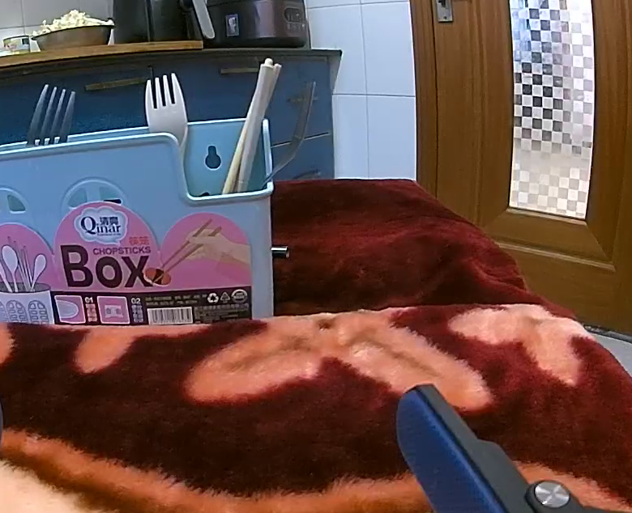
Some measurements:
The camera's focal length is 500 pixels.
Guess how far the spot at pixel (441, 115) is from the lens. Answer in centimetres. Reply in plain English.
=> 144 cm.
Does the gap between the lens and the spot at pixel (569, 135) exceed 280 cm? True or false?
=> false
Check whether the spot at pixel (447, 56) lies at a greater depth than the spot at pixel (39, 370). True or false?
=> true
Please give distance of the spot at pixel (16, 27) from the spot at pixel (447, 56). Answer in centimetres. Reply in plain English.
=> approx 124 cm
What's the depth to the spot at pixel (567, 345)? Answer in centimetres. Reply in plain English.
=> Depth: 24 cm.
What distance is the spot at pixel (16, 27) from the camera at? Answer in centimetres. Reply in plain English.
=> I'd estimate 106 cm.
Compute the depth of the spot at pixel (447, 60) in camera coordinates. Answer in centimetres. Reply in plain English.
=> Somewhere near 138 cm.
